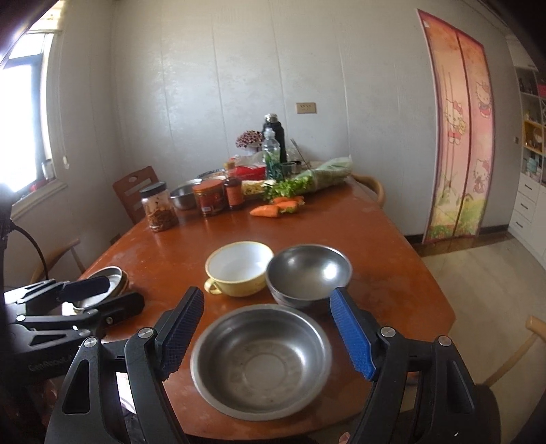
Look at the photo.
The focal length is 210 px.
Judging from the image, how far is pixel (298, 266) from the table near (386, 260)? 18.5 centimeters
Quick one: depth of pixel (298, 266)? 31.4 centimeters
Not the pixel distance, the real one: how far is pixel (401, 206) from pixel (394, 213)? 8.4 centimeters
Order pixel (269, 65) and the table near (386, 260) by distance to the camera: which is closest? the table near (386, 260)
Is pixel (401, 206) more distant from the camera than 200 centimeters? no
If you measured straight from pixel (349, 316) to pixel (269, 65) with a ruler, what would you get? 140.6 centimeters
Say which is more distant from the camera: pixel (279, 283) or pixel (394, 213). pixel (394, 213)
